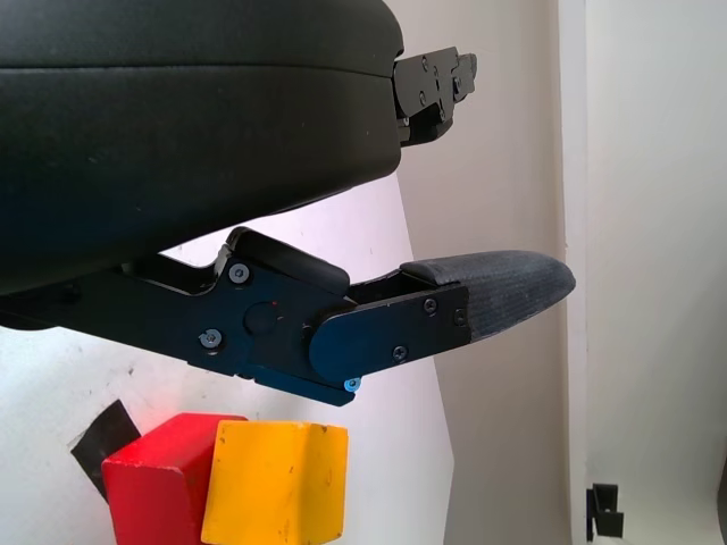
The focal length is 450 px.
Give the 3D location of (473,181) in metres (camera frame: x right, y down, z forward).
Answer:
(0.147, -0.116, 0.591)

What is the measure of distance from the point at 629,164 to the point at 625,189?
0.108ft

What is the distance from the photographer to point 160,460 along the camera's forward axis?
175 millimetres

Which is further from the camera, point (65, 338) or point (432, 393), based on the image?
point (432, 393)

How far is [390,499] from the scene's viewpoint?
20.80 inches

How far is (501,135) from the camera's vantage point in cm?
55.4

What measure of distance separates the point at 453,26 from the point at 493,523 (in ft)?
3.024

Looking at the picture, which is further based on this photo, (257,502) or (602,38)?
(602,38)

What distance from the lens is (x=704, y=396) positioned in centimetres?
68.2

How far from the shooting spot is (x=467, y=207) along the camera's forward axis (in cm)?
61.0

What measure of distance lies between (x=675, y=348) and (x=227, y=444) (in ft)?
2.332

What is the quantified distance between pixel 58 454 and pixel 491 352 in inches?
25.13

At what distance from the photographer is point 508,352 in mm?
705

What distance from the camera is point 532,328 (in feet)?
2.200

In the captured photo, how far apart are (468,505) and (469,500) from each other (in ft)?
0.067

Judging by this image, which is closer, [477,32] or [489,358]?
[477,32]

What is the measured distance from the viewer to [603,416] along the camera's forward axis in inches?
29.63

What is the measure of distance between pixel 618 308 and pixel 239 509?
2.119ft

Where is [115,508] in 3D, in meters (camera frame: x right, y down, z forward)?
(-0.101, 0.098, 0.180)

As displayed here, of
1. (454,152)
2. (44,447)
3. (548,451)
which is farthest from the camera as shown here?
(548,451)

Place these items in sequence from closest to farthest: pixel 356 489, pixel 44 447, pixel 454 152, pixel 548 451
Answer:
pixel 44 447, pixel 356 489, pixel 454 152, pixel 548 451

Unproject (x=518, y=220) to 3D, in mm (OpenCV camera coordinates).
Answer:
(210, -64, 598)

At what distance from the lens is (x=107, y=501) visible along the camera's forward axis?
182mm
